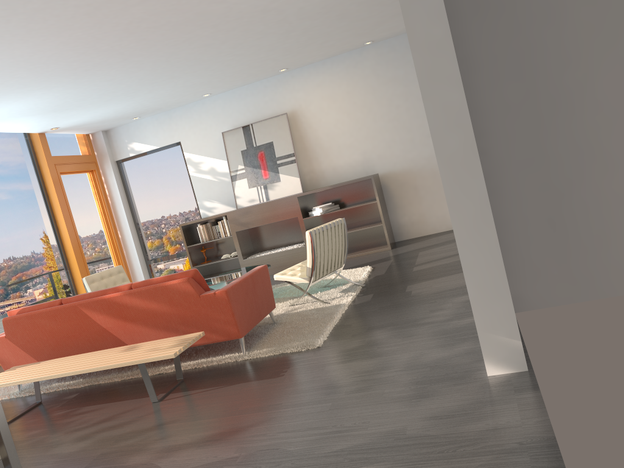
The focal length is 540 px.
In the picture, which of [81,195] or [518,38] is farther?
[81,195]

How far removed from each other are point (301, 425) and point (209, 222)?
6.81 m

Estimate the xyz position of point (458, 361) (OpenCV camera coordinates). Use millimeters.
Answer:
(918, 826, 3386)

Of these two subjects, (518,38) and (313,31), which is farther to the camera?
(313,31)

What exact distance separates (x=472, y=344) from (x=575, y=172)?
1.39m

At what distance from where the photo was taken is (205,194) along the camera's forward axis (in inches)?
379

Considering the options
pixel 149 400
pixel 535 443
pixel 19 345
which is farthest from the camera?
pixel 19 345

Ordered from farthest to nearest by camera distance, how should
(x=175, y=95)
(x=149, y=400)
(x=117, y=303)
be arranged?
(x=175, y=95), (x=117, y=303), (x=149, y=400)

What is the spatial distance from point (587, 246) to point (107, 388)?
13.4 ft

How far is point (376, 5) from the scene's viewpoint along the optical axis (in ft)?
21.2

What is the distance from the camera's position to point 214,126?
30.8ft

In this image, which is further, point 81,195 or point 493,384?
point 81,195

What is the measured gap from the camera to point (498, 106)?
150 inches

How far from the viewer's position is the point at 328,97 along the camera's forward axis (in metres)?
8.79

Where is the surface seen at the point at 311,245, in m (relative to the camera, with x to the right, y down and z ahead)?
(-0.01, 0.17, 5.58)

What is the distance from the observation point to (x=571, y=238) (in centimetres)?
381

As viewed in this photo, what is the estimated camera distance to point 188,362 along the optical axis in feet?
15.9

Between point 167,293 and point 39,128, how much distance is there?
529 centimetres

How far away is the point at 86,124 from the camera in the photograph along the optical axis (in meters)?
8.90

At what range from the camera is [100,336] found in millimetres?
4854

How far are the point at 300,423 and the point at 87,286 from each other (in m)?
5.13

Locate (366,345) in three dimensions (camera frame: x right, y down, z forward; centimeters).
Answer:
(42, 89, 414)

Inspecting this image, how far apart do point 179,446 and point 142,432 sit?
50 centimetres
